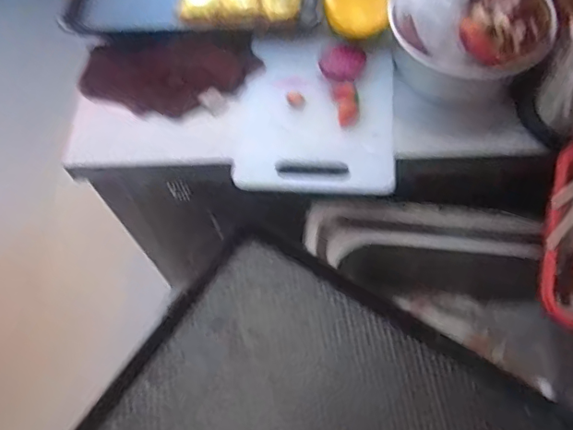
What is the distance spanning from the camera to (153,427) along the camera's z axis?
2.035ft

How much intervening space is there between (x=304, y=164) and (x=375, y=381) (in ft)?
0.94

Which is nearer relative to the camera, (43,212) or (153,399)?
(153,399)

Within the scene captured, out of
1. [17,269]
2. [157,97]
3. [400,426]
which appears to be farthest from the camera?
[17,269]

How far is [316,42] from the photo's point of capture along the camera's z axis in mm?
769

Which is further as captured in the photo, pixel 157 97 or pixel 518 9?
pixel 157 97

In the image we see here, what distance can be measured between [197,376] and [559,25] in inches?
24.73

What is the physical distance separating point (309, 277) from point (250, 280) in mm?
78

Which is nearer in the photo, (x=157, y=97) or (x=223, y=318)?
(x=223, y=318)

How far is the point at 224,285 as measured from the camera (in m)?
0.69

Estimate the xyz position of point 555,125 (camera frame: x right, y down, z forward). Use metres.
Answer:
(0.337, -0.113, 0.663)

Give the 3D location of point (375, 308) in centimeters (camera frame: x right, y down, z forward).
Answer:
(11.5, 12.1, 68.2)

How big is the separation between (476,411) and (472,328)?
0.23 m

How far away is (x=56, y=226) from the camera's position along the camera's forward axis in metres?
1.72

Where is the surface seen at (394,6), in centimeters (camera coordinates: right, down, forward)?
(14.6, -28.2, 71.4)

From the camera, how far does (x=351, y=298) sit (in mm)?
689

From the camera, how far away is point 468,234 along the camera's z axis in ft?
2.44

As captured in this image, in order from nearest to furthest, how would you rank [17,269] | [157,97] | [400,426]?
[400,426]
[157,97]
[17,269]

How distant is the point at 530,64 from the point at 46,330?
60.99 inches

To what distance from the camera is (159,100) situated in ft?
2.49

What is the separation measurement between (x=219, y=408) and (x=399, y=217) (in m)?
0.35

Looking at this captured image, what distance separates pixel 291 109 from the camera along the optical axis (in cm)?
74.1

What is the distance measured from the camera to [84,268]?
5.626ft
